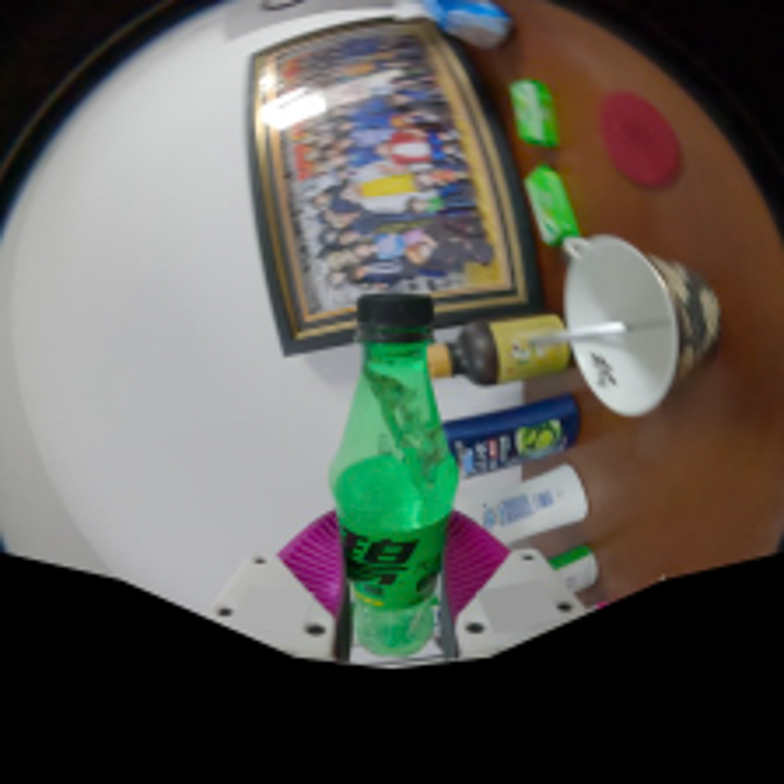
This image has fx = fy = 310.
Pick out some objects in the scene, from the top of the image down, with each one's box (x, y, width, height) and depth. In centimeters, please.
green snack packet: [525, 164, 56, 81], 23.3 cm
brown glass bottle: [427, 315, 143, 70], 30.1 cm
blue canister: [444, 396, 137, 84], 31.8 cm
white bottle: [455, 466, 133, 80], 32.1 cm
green and white container: [550, 546, 48, 46], 27.9 cm

